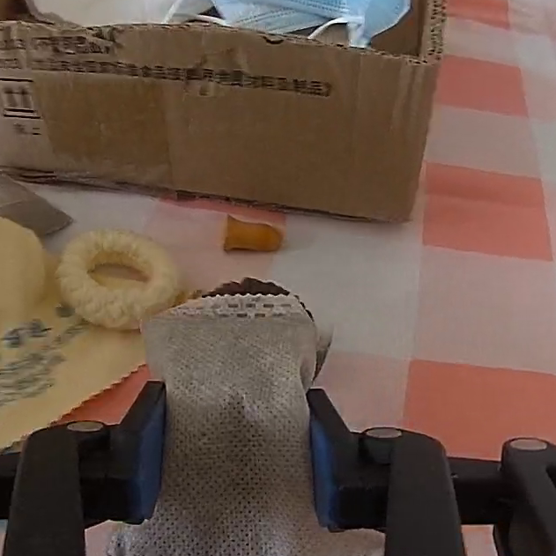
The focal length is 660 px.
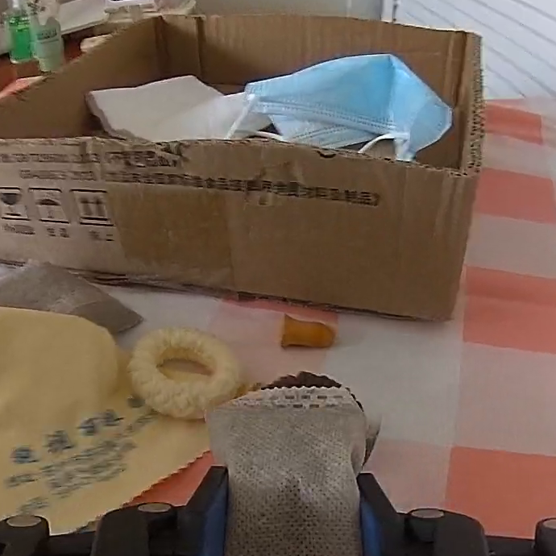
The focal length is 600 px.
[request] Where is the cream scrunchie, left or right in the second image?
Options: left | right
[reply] left
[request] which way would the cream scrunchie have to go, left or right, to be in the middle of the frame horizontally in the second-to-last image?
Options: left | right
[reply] right
